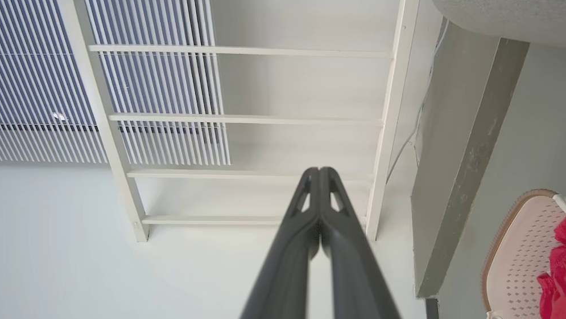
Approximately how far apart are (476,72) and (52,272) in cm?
146.6

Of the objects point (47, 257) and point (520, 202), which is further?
point (47, 257)

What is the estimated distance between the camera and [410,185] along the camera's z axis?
1.028 meters

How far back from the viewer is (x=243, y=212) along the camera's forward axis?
104.4 cm

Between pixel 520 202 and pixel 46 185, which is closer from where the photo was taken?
pixel 520 202

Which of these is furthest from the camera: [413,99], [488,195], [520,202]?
[413,99]

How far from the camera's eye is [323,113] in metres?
1.037

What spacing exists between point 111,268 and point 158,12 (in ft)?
2.802

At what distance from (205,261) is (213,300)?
0.129m

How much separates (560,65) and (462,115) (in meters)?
0.234

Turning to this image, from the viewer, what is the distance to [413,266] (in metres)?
0.969

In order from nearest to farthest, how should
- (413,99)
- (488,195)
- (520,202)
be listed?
1. (520,202)
2. (488,195)
3. (413,99)

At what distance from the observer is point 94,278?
3.342 ft

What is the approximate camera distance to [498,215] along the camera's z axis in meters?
0.626

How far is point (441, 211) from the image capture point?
2.548 ft

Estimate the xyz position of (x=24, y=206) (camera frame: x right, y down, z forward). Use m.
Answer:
(-0.980, 0.178, 1.124)

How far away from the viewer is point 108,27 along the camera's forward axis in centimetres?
77.3

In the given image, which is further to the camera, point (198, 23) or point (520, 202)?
point (198, 23)

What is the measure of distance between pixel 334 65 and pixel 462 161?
51.0 centimetres

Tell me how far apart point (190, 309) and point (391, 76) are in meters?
0.971

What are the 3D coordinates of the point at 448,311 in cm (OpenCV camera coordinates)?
(53.8, 49.6, 85.3)

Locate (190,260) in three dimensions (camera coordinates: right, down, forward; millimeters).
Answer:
(-316, 351, 1016)

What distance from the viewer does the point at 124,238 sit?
105.9 cm
